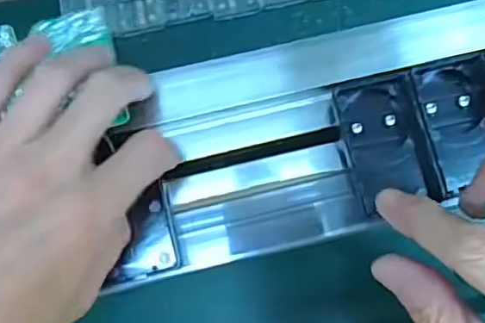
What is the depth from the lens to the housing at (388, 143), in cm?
32.8
